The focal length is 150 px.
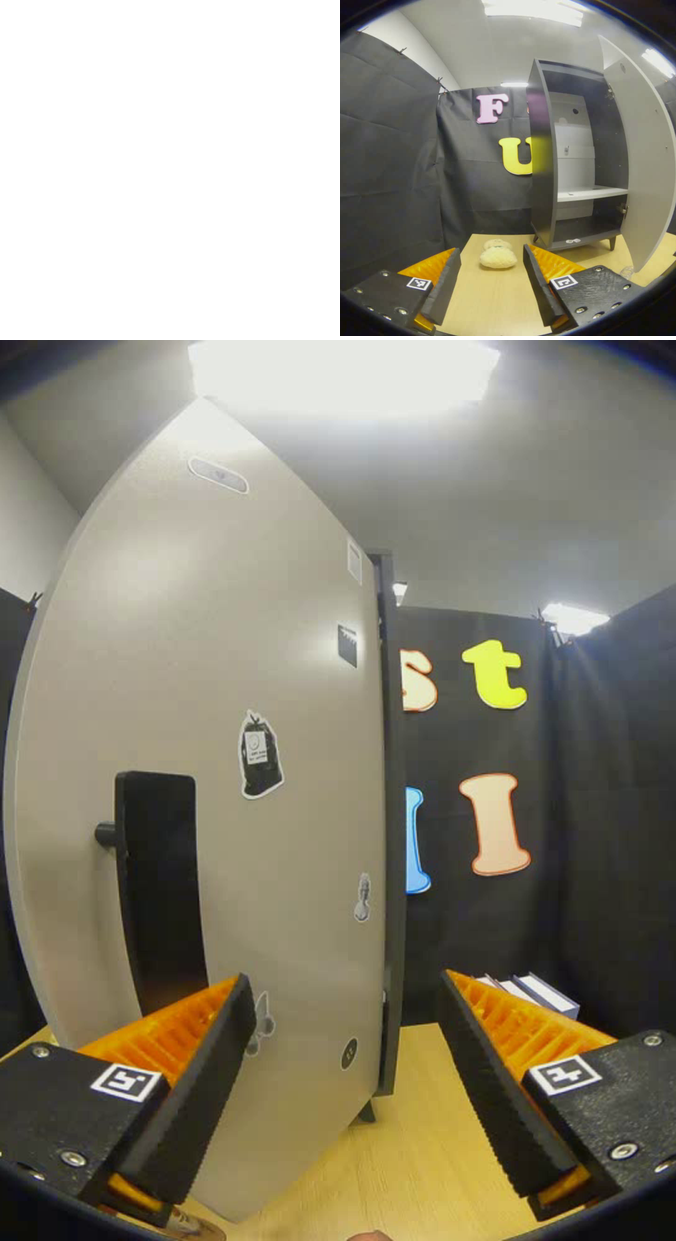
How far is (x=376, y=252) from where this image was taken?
38.5 cm

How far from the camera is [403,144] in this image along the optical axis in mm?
725

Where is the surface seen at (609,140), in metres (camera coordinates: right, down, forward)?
(0.534, -0.158, 0.634)

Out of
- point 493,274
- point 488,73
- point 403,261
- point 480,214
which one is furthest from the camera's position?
point 488,73

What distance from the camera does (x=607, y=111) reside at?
60.0 cm

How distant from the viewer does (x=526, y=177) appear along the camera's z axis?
1073 mm

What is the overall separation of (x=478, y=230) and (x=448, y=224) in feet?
0.792

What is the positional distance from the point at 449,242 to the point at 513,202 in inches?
25.37

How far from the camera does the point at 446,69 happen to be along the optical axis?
84.52 inches

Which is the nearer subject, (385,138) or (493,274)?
(493,274)

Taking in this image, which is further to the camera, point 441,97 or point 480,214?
point 441,97

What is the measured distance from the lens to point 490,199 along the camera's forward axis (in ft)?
3.393

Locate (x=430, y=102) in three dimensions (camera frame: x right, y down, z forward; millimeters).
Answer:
(-647, -656, 1040)

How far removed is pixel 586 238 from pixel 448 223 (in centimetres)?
93.7

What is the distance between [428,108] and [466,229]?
115.3cm

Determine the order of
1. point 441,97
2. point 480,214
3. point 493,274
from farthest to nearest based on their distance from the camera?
point 441,97
point 480,214
point 493,274

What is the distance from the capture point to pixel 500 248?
1.770ft

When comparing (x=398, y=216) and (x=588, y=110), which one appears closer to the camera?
(x=398, y=216)

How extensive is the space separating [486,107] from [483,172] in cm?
68.3

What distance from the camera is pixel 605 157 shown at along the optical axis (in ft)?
2.240

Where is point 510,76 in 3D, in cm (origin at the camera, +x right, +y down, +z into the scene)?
(12.4, -227.1, 271.8)

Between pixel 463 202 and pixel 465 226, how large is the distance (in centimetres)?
21.1

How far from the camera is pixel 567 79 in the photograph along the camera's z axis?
58.5 centimetres
